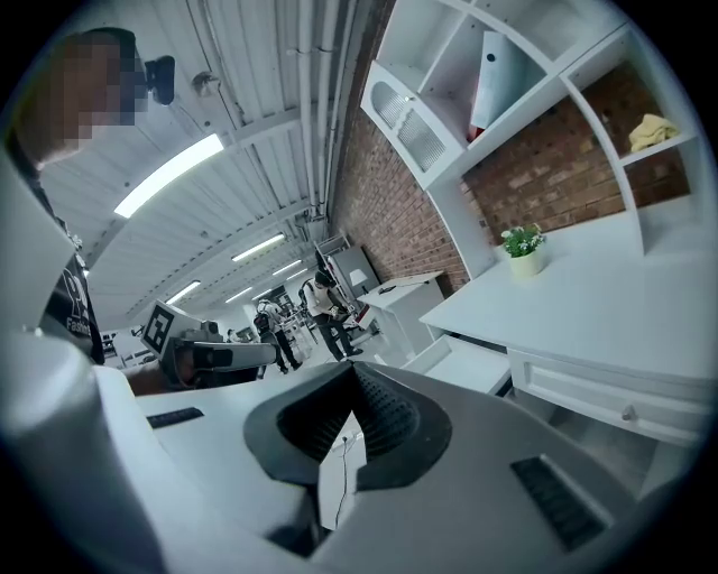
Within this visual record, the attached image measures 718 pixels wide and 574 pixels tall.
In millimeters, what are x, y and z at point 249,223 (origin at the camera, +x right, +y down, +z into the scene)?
(-2051, -1156, 2924)

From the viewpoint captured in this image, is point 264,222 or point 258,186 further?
point 264,222

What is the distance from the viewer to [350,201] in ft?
7.847

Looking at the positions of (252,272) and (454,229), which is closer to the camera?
(454,229)

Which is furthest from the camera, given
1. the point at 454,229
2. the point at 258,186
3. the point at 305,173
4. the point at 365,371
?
the point at 305,173

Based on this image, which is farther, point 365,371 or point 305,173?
point 305,173

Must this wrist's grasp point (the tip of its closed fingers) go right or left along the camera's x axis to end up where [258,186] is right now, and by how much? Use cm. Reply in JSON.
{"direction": "left", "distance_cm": 143.9}

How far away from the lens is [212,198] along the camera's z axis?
5.916 ft

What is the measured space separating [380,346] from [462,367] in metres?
1.807

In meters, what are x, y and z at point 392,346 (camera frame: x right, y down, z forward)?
(0.499, 0.850, 2.107)

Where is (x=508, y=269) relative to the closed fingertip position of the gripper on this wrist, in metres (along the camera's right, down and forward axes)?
(0.703, -0.110, 0.497)

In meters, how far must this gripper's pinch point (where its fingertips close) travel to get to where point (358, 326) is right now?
3.413

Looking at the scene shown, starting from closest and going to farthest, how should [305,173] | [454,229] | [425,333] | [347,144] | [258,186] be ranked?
[454,229] → [425,333] → [347,144] → [258,186] → [305,173]

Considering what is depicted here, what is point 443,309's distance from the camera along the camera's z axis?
650 mm

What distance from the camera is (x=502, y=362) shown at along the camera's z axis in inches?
15.89

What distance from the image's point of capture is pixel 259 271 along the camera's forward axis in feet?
12.772

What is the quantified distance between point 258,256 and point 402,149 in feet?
13.379

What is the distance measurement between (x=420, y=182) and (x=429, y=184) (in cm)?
5.8

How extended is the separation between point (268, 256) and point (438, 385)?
4472mm

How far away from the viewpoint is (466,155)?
0.483 m

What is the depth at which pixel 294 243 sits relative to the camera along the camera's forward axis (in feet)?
13.231

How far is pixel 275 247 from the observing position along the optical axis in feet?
13.162

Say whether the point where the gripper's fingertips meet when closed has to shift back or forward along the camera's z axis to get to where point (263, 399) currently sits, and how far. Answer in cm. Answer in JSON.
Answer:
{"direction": "back", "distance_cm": 5.3}

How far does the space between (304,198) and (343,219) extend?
968mm

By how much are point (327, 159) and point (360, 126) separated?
2.436ft

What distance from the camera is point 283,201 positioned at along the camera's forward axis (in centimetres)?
287.5

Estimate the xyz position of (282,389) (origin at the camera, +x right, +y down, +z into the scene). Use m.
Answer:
(-0.031, 0.047, 0.063)
